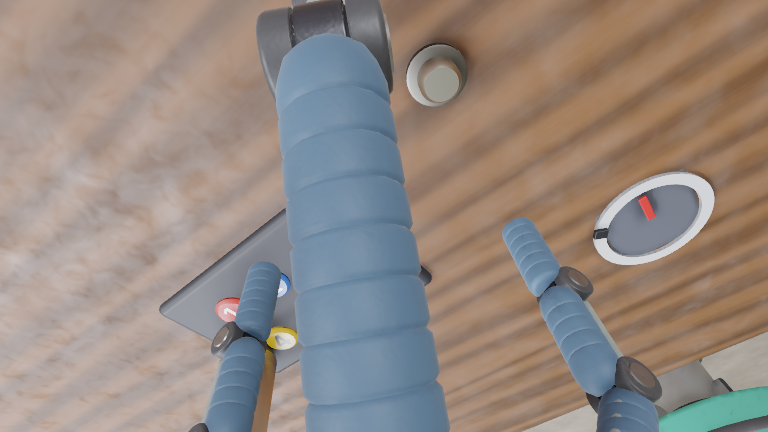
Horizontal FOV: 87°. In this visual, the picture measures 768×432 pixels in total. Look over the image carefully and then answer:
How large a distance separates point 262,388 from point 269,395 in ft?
0.047

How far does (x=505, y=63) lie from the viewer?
319 mm

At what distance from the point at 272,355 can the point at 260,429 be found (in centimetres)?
8.7

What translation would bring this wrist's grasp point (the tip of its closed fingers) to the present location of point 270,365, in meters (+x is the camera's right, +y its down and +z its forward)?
(-0.130, 0.186, 0.296)

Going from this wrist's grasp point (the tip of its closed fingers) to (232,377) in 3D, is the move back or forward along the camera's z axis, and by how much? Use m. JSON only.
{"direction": "back", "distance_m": 0.030}

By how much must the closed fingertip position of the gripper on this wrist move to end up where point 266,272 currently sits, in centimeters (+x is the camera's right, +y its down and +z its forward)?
(-5.2, 3.8, 1.3)

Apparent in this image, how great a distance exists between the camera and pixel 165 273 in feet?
1.386

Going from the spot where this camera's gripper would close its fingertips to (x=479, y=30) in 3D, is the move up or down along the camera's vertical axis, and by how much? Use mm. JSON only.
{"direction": "up", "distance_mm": 127}

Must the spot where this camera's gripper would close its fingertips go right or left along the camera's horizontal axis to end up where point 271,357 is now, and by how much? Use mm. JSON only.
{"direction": "left", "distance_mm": 131}

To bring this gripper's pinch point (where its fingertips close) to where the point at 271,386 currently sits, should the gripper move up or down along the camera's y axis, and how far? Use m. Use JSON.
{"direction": "down", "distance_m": 0.205}

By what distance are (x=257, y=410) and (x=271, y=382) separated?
4.3 cm

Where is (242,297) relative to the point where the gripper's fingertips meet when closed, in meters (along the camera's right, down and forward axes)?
(-0.060, 0.047, 0.003)

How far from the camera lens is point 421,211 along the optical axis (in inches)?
15.77

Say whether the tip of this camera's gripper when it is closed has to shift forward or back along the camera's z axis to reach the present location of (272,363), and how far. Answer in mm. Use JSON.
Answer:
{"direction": "forward", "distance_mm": 302}

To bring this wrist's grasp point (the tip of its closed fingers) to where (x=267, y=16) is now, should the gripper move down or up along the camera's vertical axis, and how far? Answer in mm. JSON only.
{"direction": "up", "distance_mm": 16}

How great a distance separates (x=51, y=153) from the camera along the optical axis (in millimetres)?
333

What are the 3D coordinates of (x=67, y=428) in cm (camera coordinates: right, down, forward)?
(-45.9, 30.8, 58.7)

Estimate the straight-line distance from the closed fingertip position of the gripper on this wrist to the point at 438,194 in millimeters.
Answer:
221

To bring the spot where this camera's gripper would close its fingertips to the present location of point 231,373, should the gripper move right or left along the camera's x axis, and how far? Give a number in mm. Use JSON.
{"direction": "left", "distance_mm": 53}

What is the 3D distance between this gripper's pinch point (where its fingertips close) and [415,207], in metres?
0.224
